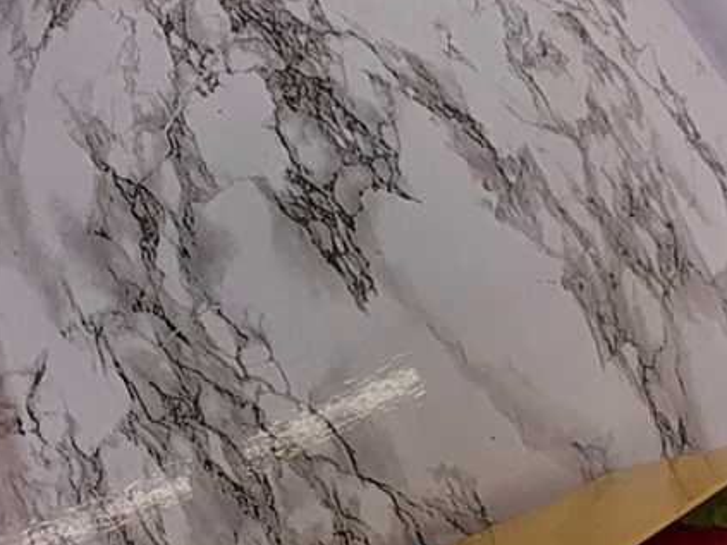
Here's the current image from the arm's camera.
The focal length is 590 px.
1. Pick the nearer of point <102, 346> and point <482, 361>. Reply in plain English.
Point <102, 346> is nearer the lens.
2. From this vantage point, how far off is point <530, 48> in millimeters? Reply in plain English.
317 mm from the camera.
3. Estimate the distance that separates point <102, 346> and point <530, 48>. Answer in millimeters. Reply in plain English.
About 272 mm, straight-line.
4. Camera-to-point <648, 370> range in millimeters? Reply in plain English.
About 273 mm from the camera.
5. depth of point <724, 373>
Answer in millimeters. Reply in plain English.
Its depth is about 285 mm.
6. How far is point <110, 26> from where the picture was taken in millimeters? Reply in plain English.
I'd estimate 259 mm.
